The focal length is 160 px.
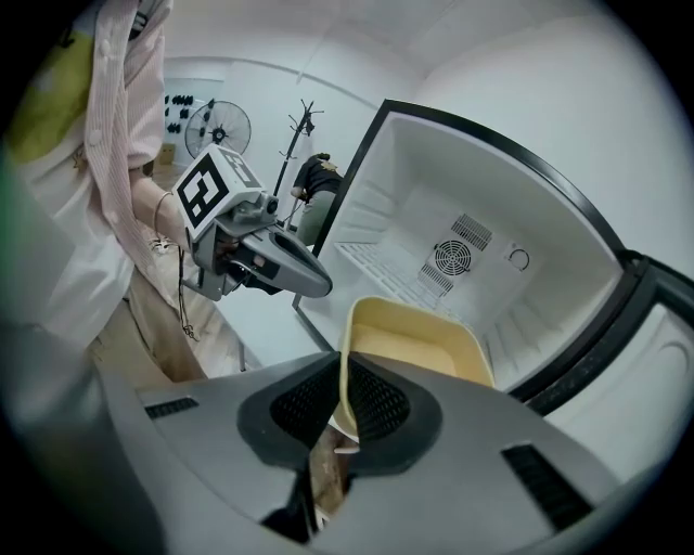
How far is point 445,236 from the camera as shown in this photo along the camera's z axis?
0.345 m

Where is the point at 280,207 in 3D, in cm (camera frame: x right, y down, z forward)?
(-94.5, -92.0, 206.5)

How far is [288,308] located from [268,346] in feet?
0.398

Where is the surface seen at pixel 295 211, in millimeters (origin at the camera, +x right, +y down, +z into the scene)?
(-668, -781, 1920)

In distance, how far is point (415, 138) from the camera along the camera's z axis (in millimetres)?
203

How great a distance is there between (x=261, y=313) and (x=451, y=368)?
0.388 metres

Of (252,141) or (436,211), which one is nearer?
(436,211)

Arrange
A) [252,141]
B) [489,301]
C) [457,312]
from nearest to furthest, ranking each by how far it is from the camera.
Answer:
[489,301], [457,312], [252,141]

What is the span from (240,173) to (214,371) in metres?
1.211

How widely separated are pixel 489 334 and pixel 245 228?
47.0 cm

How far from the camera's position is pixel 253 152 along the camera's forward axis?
64.02 inches

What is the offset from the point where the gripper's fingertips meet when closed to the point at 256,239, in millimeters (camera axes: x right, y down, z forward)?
(-84, -88, 41)

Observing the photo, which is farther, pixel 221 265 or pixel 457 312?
pixel 457 312

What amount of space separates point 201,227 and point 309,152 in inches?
87.15

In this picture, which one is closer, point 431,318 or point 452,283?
point 431,318

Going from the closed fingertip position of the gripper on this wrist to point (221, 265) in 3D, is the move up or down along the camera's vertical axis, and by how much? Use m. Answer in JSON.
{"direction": "up", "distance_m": 0.063}

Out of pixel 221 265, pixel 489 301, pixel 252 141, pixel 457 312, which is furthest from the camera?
pixel 252 141

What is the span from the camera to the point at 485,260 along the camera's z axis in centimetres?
29.9

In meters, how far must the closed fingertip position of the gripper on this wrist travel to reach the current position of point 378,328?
0.071

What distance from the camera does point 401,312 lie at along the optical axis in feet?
0.527

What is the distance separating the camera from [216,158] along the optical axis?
0.326 feet

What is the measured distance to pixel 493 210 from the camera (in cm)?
26.2

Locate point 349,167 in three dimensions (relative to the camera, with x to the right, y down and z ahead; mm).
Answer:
(2, -173, 236)

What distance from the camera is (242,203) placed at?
0.464 ft

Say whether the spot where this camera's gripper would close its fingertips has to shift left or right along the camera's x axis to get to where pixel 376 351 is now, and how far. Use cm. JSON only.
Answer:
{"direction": "right", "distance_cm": 3.5}

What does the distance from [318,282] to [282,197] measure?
2276 mm

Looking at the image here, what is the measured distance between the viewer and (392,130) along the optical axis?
0.197m
